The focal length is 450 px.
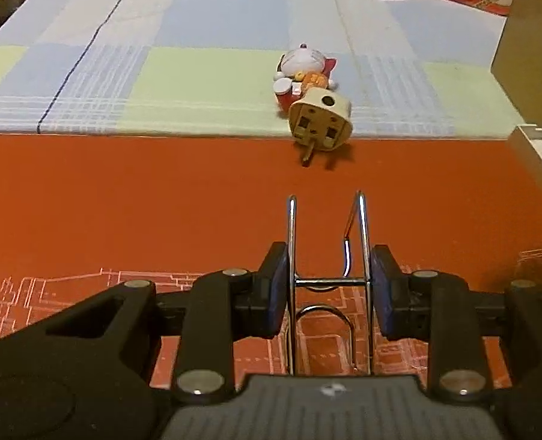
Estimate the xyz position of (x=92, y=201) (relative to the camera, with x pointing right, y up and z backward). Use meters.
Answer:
(-0.125, 0.009, -0.298)

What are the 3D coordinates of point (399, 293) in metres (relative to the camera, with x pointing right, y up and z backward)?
(0.032, -0.019, -0.109)

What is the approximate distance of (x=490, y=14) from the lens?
1.876ft

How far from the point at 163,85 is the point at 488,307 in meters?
0.361

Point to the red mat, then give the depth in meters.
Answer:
(103, 219), 0.289 meters

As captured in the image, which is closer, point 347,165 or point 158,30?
point 347,165

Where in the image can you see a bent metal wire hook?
(330,282)

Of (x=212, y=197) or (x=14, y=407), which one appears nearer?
(x=14, y=407)

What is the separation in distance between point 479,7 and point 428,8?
9.9cm

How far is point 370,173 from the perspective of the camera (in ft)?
1.096

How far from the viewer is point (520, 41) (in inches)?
14.90

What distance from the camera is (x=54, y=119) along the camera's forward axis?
0.348 meters

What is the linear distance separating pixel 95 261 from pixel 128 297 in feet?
0.615

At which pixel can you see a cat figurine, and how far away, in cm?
[301,66], 35.7 cm

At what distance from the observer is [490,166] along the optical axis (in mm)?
345

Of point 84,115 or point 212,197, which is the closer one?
point 212,197

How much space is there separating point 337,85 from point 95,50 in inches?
10.08

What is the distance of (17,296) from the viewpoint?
24.1cm

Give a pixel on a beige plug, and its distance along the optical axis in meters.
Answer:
[319,120], 0.320 meters

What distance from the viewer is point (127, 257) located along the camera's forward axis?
270 millimetres

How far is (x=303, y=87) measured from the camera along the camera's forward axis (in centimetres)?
34.2
